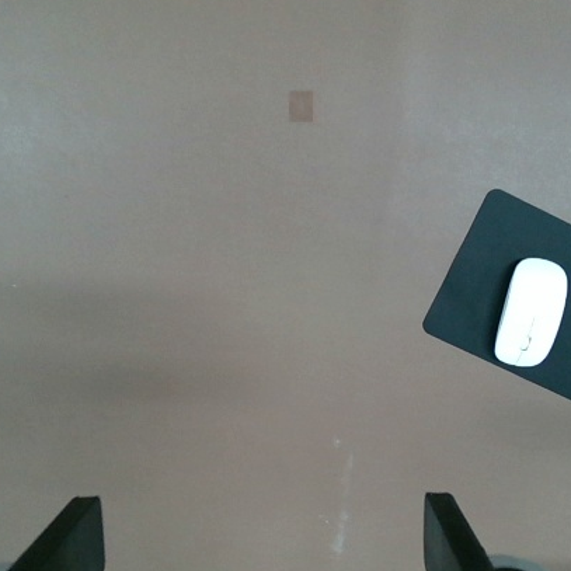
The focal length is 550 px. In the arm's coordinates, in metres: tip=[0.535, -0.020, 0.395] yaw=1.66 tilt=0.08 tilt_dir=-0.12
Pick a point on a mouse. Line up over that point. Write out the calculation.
Mouse: at (538, 289)
Where the gripper would land: (296, 295)
Offset right in the image ≈ 0.238 m
Offset up in the image ≈ 0.006 m
Image right, in the arm's axes = (cos(yaw), sin(yaw)) = (cos(1.66), sin(1.66)) = (-0.089, 0.996)
Image up, in the arm's axes = (-sin(yaw), cos(yaw)) = (-0.996, -0.089)
Move = offset right × image right + offset up × image up = 0.238 × (-0.089, 0.996) + 0.006 × (-0.996, -0.089) = (-0.027, 0.237) m
New position = tip + move = (0.535, -0.020) + (-0.027, 0.237) = (0.508, 0.217) m
Distance to move = √((-0.027)² + 0.237²) = 0.239 m
Lined up before moving (within 0.02 m)? 0.239 ≥ 0.02, so no
